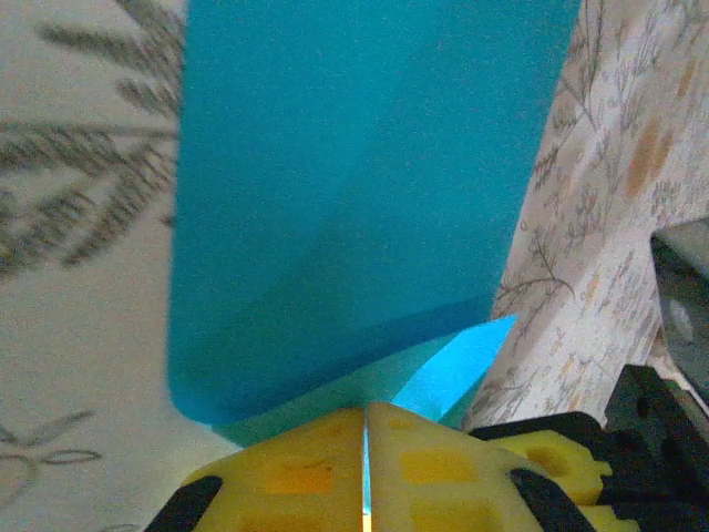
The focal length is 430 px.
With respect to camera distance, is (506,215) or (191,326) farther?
(506,215)

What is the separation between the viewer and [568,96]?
0.129 metres

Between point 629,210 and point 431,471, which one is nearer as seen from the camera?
point 431,471

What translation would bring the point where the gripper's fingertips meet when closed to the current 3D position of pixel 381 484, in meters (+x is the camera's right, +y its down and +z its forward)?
(0.002, -0.003, -0.033)

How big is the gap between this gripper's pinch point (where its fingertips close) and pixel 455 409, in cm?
4.6

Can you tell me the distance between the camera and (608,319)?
0.918 ft

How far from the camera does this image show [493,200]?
112 mm

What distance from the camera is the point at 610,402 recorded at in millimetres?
146

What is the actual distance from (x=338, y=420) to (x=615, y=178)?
0.569 ft

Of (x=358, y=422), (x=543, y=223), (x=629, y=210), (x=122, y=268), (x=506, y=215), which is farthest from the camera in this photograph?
(x=629, y=210)

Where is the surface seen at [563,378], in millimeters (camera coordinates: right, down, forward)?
(115, 63, 240)

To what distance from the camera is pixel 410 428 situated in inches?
3.06

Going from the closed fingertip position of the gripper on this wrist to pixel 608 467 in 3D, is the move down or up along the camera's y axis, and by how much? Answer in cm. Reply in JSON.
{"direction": "down", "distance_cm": 1.9}

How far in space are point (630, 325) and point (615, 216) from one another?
187 mm

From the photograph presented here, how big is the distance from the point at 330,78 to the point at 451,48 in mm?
31

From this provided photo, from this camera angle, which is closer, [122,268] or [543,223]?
[122,268]

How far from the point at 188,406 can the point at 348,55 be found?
5.9 centimetres

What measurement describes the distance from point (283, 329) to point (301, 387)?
0.044 feet

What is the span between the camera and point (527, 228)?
138 millimetres

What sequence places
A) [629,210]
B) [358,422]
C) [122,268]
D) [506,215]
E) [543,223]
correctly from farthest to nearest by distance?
[629,210] > [543,223] > [506,215] > [358,422] > [122,268]

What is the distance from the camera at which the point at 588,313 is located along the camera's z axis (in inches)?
9.21

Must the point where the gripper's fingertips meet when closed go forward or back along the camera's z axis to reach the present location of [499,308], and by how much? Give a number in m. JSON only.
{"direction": "forward", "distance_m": 0.048}

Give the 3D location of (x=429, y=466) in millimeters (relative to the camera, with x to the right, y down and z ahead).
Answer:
(12, 33, 72)

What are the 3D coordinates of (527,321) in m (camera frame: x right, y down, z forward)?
(0.065, 0.021, 0.166)

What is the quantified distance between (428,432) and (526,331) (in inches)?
4.23

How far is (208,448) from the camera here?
7.2 centimetres

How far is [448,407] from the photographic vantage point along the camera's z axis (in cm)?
12.4
